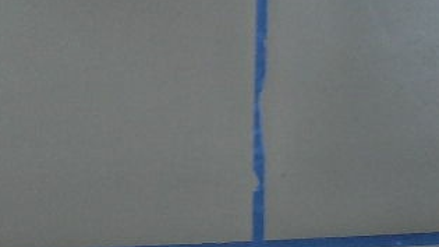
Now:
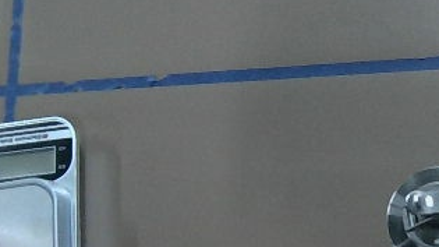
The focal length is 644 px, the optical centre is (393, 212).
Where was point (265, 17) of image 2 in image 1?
[59, 202]
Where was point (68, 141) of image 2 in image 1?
out of view
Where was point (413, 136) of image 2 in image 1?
out of view
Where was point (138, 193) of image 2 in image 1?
out of view
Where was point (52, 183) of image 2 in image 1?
out of view
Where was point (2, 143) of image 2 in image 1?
out of view
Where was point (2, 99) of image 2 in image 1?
out of view
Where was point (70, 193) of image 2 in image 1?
out of view
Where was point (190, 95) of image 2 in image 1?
out of view
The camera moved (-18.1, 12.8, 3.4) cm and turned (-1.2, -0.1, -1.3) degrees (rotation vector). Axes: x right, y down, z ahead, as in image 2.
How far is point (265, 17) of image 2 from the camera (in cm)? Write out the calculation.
In image 1: (59, 202)
Lens distortion: small
With the camera's turn undone = (59, 202) rotated by (1.2, 0.1, 1.3) degrees = (61, 181)
Shift in x = 61 - 265 = -204 px
Pixels from centre = 61 - 393 = -332 px
Depth = (focal length * move right - pixels from centre * move ahead) / shift = (644 * (-18.1) - (-332) * 3.4) / (-204) = (-11656.4 - (-1128.8)) / (-204) = -10527.6 / (-204) = 51.6 cm
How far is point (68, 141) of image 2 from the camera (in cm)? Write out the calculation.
In image 1: out of view, so can't triangulate
Estimated depth: about 49.6 cm
